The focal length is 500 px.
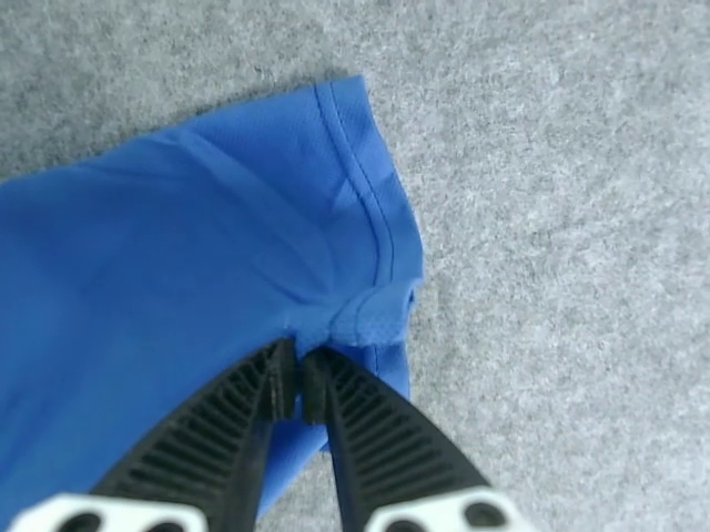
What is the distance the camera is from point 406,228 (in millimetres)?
176

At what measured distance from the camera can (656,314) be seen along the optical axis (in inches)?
8.13

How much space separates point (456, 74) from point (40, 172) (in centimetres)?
15.7

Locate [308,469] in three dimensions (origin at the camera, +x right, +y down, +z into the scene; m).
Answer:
(-0.017, 0.093, 0.224)

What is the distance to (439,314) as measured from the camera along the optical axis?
20.9 cm

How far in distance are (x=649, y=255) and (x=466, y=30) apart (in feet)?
0.373

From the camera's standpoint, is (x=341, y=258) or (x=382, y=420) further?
(x=341, y=258)

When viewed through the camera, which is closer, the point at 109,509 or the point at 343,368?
the point at 109,509

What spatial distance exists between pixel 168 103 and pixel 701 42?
0.659 feet

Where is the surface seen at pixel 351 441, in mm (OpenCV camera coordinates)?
(1, 34, 95)

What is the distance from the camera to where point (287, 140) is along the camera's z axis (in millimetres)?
174

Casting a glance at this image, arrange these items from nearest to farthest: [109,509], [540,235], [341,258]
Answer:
1. [109,509]
2. [341,258]
3. [540,235]

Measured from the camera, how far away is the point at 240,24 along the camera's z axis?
0.188 metres

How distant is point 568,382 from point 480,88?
127 millimetres

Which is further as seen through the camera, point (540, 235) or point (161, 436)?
point (540, 235)

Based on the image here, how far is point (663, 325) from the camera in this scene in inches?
8.17

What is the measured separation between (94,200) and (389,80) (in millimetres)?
116

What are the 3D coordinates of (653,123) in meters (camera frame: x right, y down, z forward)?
(0.116, -0.052, 0.191)

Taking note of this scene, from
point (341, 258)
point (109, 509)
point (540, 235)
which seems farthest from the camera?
point (540, 235)

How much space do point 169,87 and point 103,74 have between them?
0.025 m

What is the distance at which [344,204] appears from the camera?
0.176 m

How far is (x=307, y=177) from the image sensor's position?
17.6cm

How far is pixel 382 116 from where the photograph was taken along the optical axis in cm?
19.3
